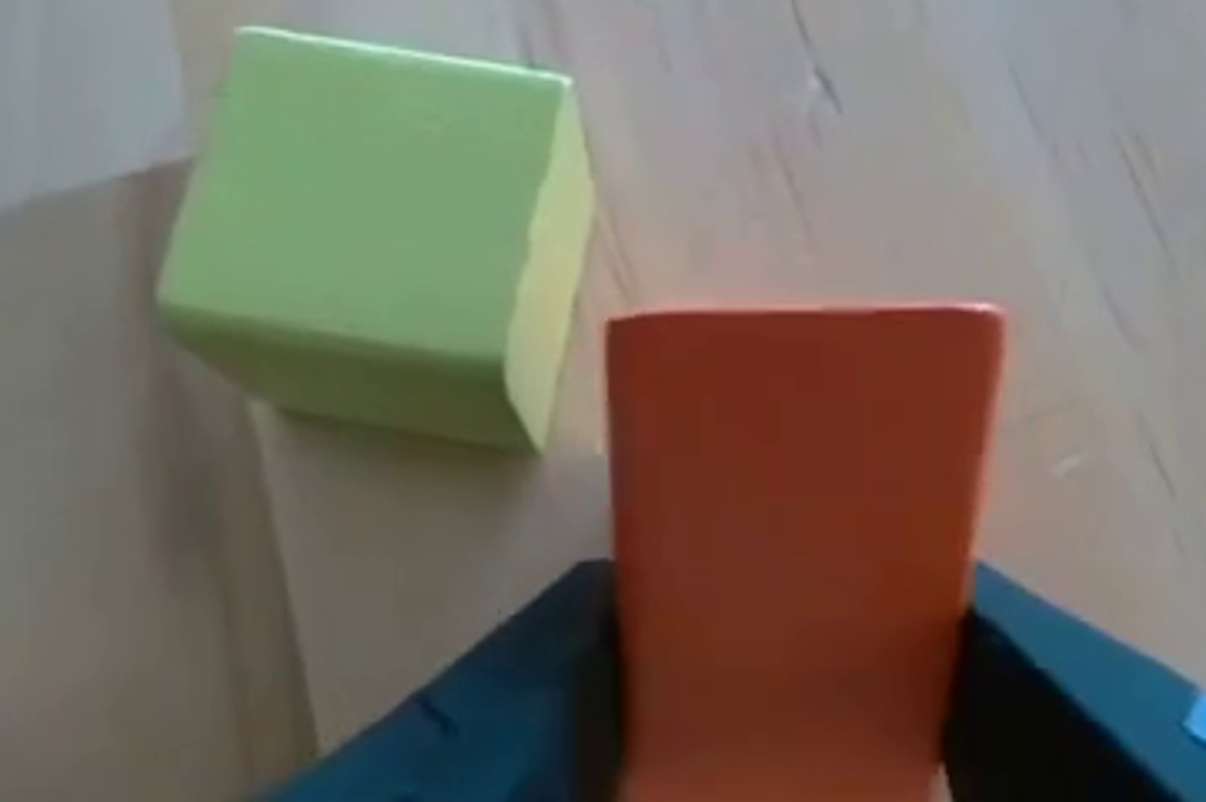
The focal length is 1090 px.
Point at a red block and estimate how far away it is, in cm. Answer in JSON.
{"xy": [800, 579], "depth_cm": 9.0}
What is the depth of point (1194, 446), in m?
0.119
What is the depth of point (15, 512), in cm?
11.4
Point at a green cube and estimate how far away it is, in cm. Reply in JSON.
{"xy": [385, 228], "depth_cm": 8.9}
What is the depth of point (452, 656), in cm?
11.1
